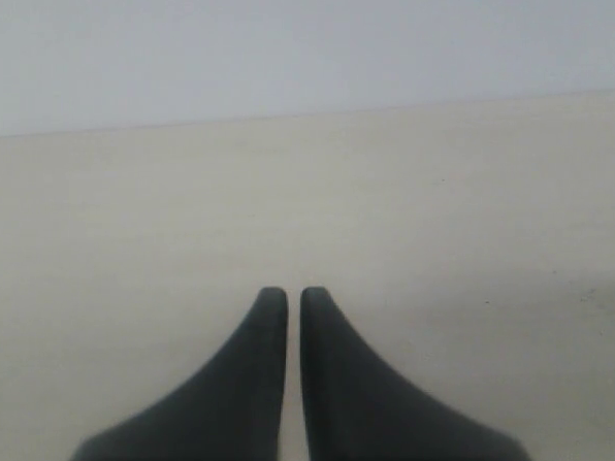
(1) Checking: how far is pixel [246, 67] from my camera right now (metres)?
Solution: The depth is 0.617 metres.
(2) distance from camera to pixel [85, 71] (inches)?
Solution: Around 24.2 inches.
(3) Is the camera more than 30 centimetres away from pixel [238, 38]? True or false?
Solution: True
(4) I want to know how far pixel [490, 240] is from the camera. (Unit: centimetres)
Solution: Estimated at 42.9 centimetres.
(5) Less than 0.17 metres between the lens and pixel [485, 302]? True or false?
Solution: False
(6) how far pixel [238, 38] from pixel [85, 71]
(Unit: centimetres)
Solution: That's roughly 19.5 centimetres.
